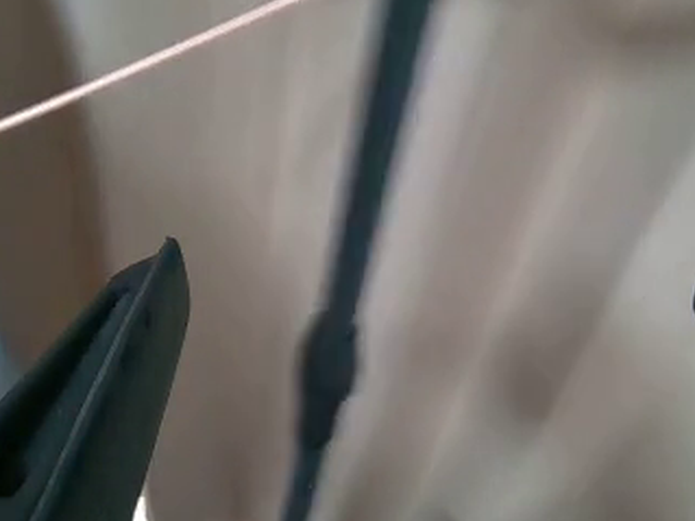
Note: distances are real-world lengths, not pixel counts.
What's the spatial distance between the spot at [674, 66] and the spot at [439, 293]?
220 mm
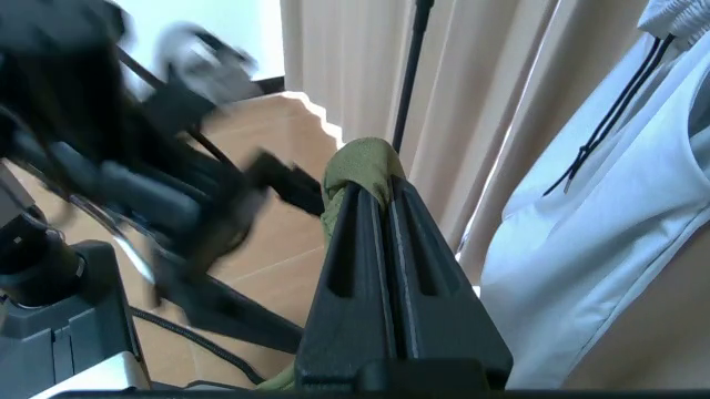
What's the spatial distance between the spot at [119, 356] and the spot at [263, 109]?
1592 mm
